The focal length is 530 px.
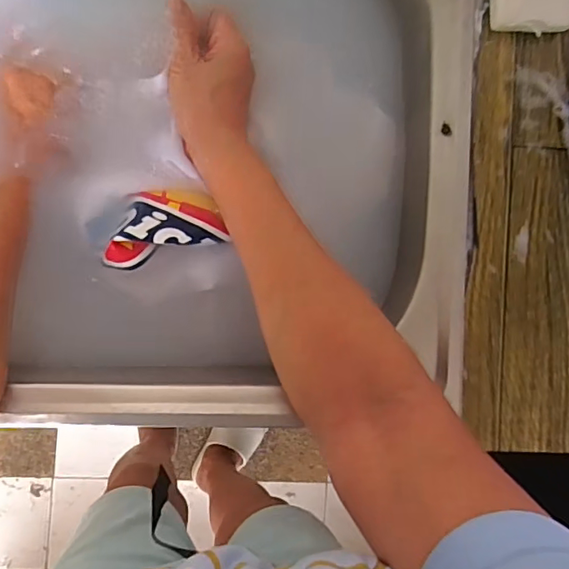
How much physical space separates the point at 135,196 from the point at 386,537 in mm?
283

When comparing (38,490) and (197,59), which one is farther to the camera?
(38,490)

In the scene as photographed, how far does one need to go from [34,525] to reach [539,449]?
1.08 meters

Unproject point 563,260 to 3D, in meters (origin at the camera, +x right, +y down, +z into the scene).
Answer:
(0.201, -0.018, 0.387)

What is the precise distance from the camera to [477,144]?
0.38 metres

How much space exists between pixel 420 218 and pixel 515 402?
14.9cm

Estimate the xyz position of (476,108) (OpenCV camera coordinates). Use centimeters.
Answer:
(13.5, -12.4, 37.6)

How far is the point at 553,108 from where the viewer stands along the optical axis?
0.39 meters

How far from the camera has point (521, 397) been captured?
15.15 inches

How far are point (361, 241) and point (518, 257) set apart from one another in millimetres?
112

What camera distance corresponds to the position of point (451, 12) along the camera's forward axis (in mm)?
376

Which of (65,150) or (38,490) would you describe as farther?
(38,490)

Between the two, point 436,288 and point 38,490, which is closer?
point 436,288

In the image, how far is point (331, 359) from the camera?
30.8 cm

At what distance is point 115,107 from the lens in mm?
389

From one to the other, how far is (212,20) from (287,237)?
0.607 feet

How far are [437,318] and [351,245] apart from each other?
8.1 cm

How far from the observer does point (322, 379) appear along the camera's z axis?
311 mm

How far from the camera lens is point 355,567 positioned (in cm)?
24.1

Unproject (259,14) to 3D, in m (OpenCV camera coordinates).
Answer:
(-0.019, -0.205, 0.402)

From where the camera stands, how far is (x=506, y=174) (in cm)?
38.0
